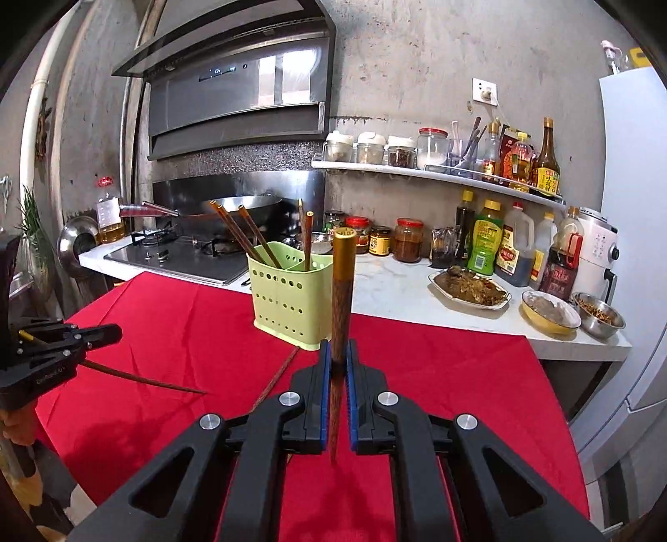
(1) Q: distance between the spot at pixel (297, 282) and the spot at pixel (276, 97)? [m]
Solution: About 0.730 m.
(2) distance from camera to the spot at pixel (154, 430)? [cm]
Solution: About 21.6 cm.
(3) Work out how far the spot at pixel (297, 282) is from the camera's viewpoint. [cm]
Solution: About 35.3 cm.
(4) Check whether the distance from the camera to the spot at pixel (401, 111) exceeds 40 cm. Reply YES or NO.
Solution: YES.
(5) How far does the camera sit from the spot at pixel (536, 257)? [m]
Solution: About 0.635 m.
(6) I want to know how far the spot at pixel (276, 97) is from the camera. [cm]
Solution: About 68.6 cm.
